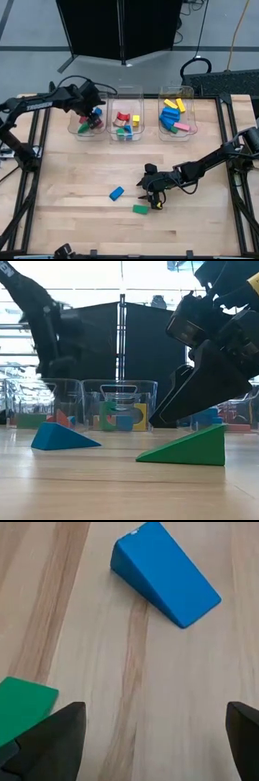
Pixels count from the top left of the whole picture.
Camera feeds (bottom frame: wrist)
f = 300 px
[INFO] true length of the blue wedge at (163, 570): 5.7 cm
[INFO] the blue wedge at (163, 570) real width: 3.1 cm
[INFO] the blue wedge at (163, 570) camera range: 15.7 cm
